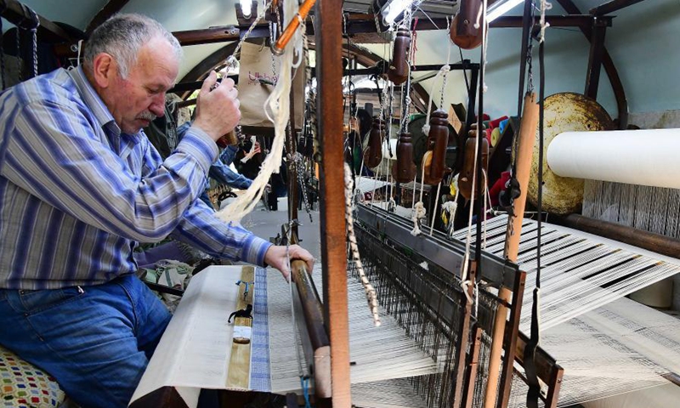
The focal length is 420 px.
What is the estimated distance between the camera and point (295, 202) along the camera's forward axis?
5.73 feet

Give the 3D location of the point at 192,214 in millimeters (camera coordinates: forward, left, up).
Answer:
(1513, 534, -38)

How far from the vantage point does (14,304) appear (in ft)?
3.55

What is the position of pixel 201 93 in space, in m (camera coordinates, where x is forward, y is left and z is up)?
(1.01, 0.34, 0.27)

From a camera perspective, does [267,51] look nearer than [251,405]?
No

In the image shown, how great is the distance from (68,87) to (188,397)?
0.82 m

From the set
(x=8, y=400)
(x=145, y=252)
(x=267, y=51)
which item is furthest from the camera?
(x=145, y=252)

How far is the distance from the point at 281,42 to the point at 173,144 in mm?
2952

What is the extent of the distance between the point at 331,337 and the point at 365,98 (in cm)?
608

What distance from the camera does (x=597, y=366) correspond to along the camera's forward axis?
1265 mm

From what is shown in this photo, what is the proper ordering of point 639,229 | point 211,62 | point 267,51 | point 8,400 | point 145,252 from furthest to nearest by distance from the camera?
point 211,62 > point 145,252 > point 639,229 > point 267,51 > point 8,400

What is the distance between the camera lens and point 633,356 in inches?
53.7

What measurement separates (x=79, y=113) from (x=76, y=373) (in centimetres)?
67

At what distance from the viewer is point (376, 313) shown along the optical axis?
2.41 feet

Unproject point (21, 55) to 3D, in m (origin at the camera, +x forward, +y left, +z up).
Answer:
(1.99, 1.52, 0.71)

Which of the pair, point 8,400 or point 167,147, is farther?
point 167,147

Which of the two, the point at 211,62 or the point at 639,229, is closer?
the point at 639,229

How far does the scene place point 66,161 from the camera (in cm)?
91

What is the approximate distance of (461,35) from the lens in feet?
3.01

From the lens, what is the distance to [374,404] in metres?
1.05

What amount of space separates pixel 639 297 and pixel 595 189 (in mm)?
597

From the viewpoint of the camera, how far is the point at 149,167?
59.7 inches

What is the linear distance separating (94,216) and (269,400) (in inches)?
27.2
